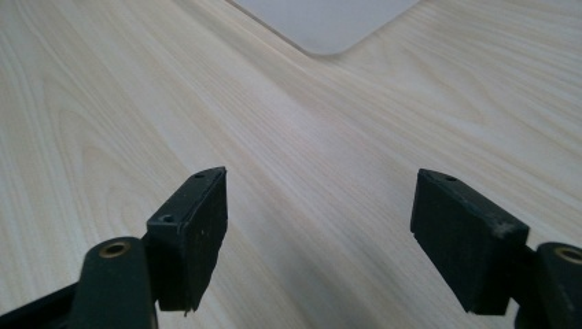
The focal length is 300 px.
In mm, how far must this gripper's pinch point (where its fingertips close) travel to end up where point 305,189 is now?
34

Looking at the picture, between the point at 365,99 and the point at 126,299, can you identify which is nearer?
the point at 126,299

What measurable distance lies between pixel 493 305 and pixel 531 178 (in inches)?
3.87

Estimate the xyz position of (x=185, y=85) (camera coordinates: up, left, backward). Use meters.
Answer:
(0.051, 0.068, -0.194)

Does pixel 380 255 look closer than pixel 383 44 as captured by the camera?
Yes

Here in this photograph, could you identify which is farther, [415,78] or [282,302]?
[415,78]

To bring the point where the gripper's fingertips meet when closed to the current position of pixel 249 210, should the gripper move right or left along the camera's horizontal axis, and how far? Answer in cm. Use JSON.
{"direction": "left", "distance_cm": 2.9}

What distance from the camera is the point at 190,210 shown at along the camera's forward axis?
71 millimetres

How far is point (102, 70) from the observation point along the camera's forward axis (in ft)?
0.695

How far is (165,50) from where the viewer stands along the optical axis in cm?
21.7

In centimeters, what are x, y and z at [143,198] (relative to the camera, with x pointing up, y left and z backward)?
(-1.7, 7.6, -15.3)

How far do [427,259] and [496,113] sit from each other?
0.093 meters

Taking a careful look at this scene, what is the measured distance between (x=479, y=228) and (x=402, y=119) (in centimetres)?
10.4

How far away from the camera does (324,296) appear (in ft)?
0.394

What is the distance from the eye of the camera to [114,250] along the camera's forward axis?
0.064 m

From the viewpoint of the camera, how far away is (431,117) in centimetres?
16.2

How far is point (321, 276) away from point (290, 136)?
2.95 inches

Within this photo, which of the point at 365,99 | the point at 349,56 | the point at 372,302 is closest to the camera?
the point at 372,302

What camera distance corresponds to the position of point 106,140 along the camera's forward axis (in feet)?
0.579

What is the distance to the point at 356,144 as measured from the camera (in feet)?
0.515

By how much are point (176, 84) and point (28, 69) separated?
12.5cm

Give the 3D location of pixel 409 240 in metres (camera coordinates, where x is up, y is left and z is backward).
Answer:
(-0.033, -0.051, -0.129)

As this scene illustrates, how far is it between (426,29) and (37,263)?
0.259 meters

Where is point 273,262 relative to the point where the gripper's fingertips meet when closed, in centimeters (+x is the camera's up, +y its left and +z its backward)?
(-3.6, 1.6, -1.7)

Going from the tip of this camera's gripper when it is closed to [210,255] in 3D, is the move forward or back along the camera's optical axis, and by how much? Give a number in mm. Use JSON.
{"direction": "back", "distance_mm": 29}

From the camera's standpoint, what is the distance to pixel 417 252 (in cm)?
12.6

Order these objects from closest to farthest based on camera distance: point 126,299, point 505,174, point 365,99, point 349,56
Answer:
point 126,299 → point 505,174 → point 365,99 → point 349,56
